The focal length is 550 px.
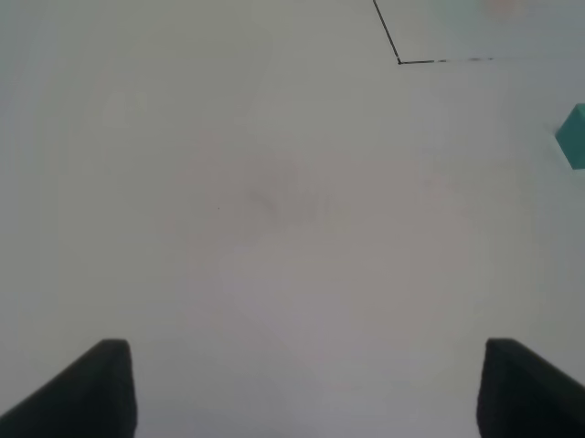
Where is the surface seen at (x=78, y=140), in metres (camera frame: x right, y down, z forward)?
(-0.172, -0.064, 0.437)

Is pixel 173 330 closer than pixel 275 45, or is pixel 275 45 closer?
pixel 173 330

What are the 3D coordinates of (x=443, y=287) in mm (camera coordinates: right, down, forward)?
(103, 46, 391)

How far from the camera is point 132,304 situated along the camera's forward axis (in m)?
0.36

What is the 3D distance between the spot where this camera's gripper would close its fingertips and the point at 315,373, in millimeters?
234

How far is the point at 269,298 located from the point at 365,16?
32.8 cm

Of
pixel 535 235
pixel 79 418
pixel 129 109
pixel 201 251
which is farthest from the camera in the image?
pixel 129 109

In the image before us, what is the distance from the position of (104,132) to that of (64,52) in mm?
105

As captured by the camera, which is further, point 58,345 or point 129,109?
point 129,109

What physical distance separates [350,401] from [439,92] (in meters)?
0.30

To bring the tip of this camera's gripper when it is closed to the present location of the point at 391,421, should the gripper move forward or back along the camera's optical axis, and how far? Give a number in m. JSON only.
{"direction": "forward", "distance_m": 0.212}

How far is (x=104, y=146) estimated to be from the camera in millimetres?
436

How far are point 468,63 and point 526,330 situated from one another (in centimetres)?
27.2

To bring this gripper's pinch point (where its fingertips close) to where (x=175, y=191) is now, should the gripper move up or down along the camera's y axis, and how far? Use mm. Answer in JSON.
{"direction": "up", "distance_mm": 54}

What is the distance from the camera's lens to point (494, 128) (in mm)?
486

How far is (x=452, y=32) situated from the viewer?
55.6 centimetres

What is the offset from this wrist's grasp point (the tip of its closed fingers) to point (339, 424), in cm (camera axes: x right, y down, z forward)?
(2.2, 9.0, 20.8)

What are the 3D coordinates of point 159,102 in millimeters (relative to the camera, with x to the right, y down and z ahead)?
(-116, -101, 468)

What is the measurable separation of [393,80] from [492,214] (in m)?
0.16

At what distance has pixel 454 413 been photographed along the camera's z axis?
1.122 feet

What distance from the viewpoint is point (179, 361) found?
345 millimetres

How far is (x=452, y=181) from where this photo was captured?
0.45 m

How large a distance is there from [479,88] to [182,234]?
306 mm

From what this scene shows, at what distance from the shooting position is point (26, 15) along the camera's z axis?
514 mm

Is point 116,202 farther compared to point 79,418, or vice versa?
point 116,202

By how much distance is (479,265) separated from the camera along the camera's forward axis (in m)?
0.41

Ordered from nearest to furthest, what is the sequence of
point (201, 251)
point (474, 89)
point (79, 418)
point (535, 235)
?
point (79, 418)
point (201, 251)
point (535, 235)
point (474, 89)
